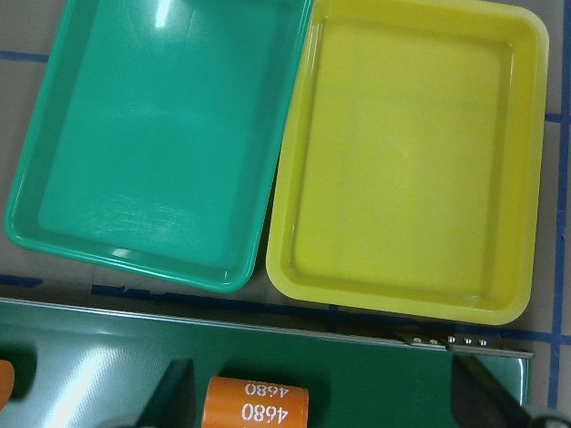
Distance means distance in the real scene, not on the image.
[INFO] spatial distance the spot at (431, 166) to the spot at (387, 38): 147 mm
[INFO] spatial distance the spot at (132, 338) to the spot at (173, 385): 263 mm
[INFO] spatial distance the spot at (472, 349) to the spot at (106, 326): 316 mm
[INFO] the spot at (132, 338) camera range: 363 mm
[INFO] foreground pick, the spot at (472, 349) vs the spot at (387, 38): The spot at (472, 349)
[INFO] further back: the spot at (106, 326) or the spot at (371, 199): The spot at (371, 199)
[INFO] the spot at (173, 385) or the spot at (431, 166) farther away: The spot at (431, 166)
